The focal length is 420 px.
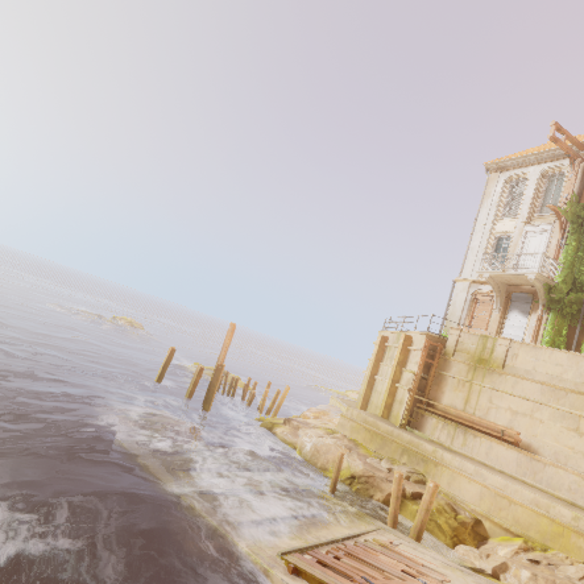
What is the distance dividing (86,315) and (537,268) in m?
49.1

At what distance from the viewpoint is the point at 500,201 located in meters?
29.3

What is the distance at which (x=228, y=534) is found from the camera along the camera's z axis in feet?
35.4

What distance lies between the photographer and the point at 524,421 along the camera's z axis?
19375 millimetres

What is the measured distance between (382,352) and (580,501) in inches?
506

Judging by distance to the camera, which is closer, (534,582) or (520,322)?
(534,582)

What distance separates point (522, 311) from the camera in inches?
1013

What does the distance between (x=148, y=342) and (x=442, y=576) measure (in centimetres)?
4610

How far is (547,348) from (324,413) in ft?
42.4

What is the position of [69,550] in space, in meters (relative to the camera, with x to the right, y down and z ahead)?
(-5.12, 5.89, 9.29)

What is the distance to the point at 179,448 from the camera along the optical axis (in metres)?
16.4

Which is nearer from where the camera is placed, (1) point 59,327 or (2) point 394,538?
(2) point 394,538

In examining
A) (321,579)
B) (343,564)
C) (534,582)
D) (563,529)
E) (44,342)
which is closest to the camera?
(321,579)

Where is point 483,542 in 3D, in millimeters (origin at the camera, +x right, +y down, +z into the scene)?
(6823, 9134, 16706)

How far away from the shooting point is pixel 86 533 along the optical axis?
33.4 ft

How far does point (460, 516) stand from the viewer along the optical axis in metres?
17.2

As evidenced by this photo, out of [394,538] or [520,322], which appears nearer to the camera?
[394,538]

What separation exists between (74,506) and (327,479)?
11.6m

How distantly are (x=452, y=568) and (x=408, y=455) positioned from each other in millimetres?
7045

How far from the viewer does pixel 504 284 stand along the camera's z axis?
26.7 meters

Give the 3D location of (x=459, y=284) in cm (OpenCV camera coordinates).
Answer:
(1078, -56, 2931)

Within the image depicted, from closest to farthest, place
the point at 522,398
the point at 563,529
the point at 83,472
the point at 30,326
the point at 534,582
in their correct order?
the point at 83,472
the point at 534,582
the point at 563,529
the point at 522,398
the point at 30,326

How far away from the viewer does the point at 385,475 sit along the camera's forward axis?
18.7m
